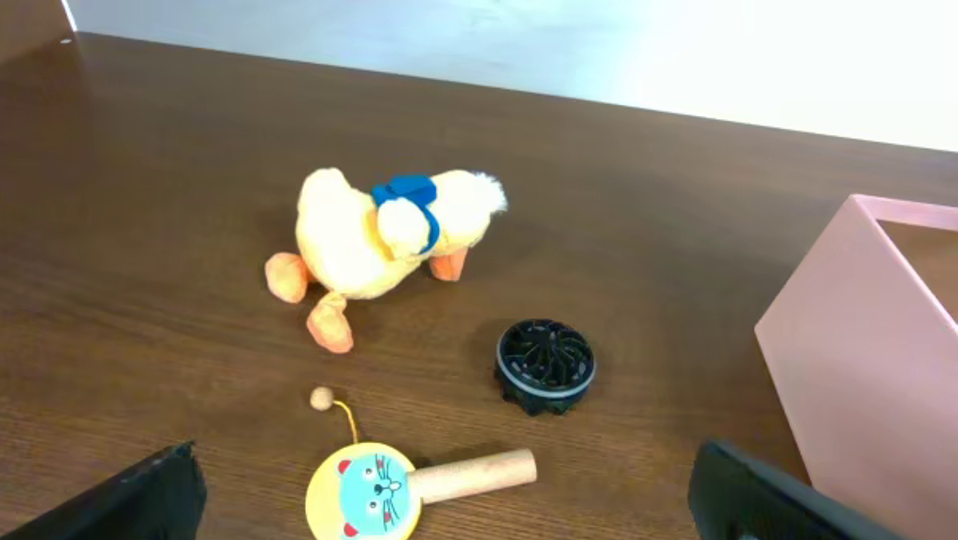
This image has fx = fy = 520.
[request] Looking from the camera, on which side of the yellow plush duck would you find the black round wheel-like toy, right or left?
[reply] Right
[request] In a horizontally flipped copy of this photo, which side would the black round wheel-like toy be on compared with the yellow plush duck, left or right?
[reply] Left
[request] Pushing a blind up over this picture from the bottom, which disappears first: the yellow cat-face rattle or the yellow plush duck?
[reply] The yellow cat-face rattle
